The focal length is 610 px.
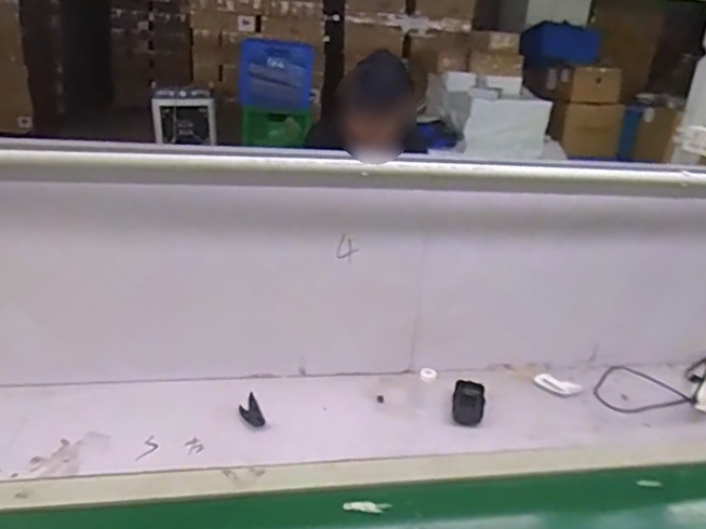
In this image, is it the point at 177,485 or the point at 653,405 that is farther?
the point at 653,405

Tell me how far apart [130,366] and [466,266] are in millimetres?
599

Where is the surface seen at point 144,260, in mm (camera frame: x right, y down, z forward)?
(-348, -6, 1023)

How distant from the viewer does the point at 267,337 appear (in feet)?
3.490

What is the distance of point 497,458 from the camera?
0.912 m

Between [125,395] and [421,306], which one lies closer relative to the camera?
[125,395]

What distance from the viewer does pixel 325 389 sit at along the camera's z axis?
104.4 centimetres

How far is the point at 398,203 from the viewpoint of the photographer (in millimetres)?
999

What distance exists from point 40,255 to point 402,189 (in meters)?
0.649

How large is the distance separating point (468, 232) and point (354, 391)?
0.333 meters

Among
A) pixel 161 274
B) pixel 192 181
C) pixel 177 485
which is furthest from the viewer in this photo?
pixel 161 274

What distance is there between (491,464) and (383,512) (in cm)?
19.0

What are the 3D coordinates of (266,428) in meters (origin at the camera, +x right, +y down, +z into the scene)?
(-0.132, 0.250, 0.938)

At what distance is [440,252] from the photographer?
1.047m

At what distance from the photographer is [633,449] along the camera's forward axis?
94.7 cm

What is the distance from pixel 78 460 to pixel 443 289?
0.626 meters

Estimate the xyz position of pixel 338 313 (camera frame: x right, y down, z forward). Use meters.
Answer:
(-0.024, 0.085, 1.064)

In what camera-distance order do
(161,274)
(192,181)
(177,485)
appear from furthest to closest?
(161,274)
(192,181)
(177,485)

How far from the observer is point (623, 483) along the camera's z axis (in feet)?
2.930

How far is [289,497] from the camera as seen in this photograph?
0.817 metres

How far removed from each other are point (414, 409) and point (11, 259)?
2.510 feet

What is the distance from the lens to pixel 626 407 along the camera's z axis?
41.63 inches

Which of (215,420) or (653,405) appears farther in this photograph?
(653,405)
